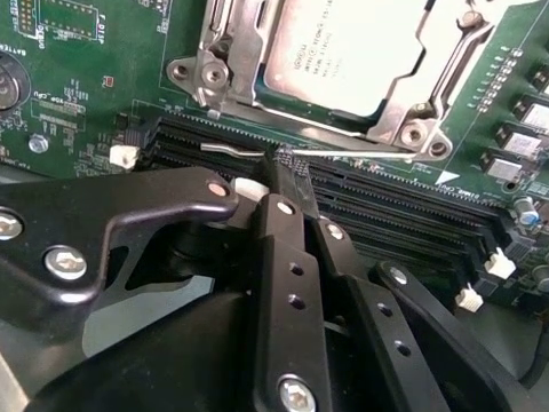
Input: I'd like to know the distance between the spot at (86, 222) and the cpu cover located at (225, 12). In millimetres, please. Tell me briefly.
Output: I'd say 85 mm.
Input: Check: the spot at (342, 296) nearer than 60 mm to camera?
Output: No
Input: Depth to the spot at (232, 65), please. In millimetres, please. Tell me briefly.
Output: 144 mm, roughly.
Input: Need to know how much deeper the spot at (478, 49) is than the spot at (86, 222). In millimetres, please. Tell me briefly.
Output: 57 mm.
Input: Does the spot at (273, 260) lie farther from the camera than the cpu cover located at (225, 12)?
Output: No
Input: need distance the spot at (291, 343) to the spot at (342, 296)
In millimetres, please. Tell me briefly.
Output: The distance is about 32 mm.
Input: Report the point-to-point distance between the spot at (273, 260) and the spot at (311, 37). In millimetres, please. Tell me briefly.
Output: My estimate is 76 mm.
Input: distance from camera to the spot at (291, 343)? In millimetres, please. Tell me briefly.
Output: Roughly 73 mm.
